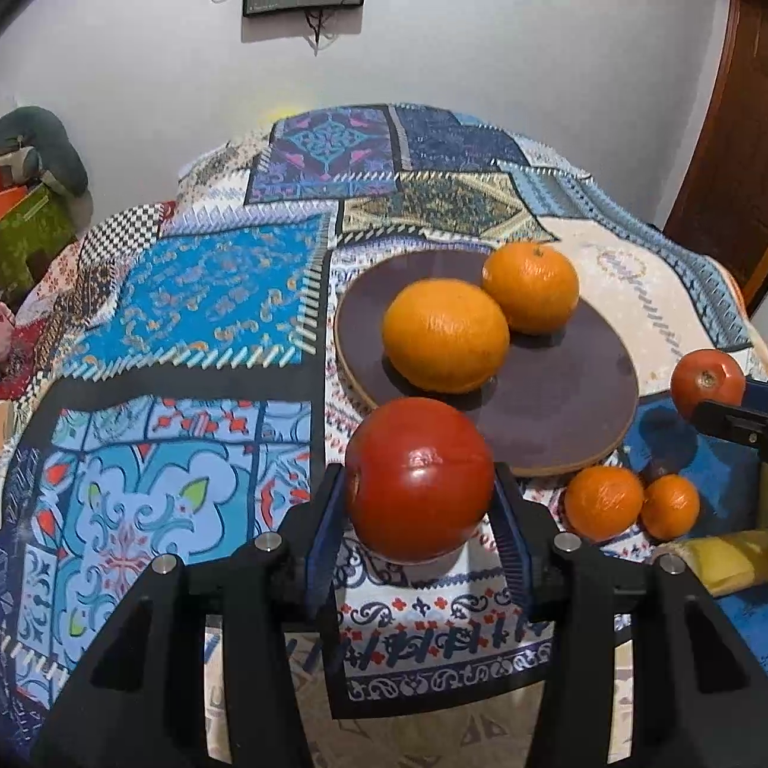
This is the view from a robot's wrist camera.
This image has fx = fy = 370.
[request] Pushed sideways the long way to the frame's border, which border does the round dark plate near (558, 407) hit, right or left?
[reply] Left.
[request] Does the round dark plate near (558, 407) appear somewhere other than left of the photo's centre?
[reply] Yes.
[request] Would the camera flash's light be weaker by the time it reached the red tomato near (419, 466) than at the yellow fruit near (446, 338)?
[reply] No.
